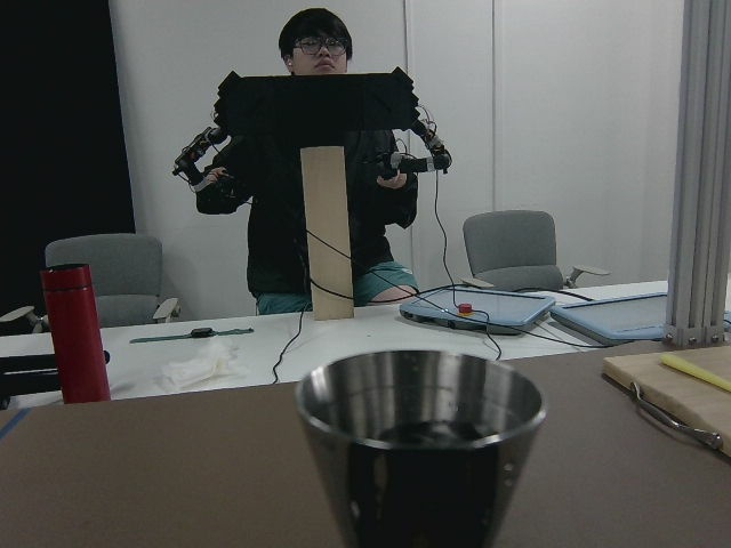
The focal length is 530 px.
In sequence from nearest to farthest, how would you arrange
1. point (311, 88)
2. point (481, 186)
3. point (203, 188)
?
point (311, 88)
point (203, 188)
point (481, 186)

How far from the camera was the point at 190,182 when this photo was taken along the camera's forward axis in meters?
1.228

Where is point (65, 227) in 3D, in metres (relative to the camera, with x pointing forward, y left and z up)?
(2.161, 1.224, 0.201)

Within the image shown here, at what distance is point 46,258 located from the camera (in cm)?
206.4

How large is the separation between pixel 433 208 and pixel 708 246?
1.965 metres

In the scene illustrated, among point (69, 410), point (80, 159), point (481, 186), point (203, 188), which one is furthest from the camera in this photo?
point (481, 186)

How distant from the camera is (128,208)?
2.210 m

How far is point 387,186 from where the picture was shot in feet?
4.706

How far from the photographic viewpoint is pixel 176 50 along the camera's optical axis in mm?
2222

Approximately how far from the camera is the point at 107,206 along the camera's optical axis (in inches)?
86.12

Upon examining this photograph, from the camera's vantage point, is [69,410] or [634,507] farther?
[69,410]

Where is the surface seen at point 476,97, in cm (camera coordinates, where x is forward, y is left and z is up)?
(251.9, -52.5, 85.1)

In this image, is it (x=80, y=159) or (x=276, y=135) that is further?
(x=80, y=159)

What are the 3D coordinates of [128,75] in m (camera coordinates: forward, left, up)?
(2.202, 0.987, 0.836)

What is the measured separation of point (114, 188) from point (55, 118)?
34.1cm

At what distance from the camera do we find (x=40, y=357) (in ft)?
2.653

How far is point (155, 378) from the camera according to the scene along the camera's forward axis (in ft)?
3.019

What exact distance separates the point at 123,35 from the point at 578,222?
7.481ft

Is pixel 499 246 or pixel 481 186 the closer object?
pixel 499 246

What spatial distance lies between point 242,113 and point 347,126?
225 mm

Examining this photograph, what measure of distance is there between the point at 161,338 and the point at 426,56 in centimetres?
186.4

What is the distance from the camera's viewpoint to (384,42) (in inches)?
94.22

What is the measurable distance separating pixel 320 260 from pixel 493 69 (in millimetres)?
1754
